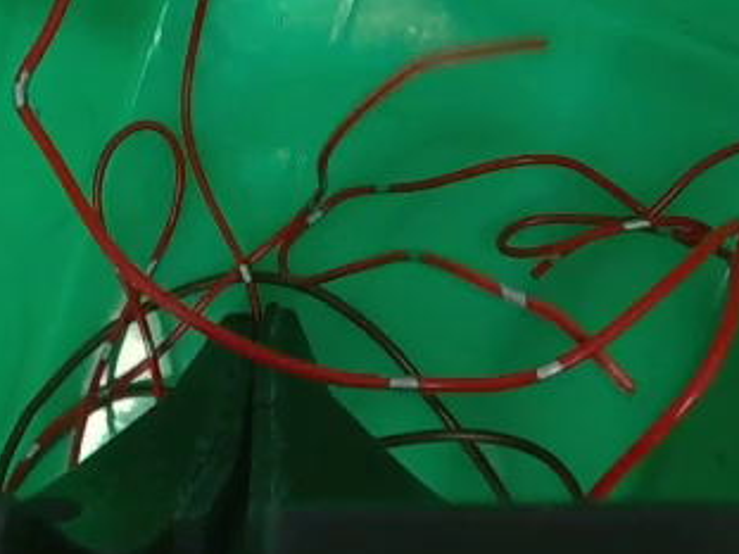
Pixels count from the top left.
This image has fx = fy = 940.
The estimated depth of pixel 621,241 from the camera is 161 mm.
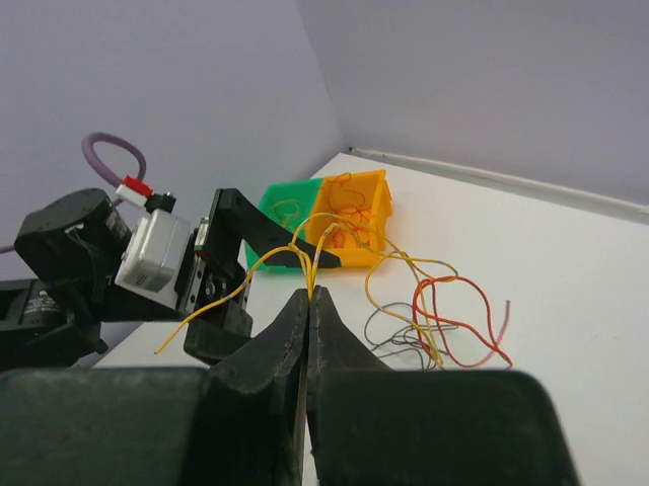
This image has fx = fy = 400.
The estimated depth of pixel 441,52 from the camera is 638 mm.
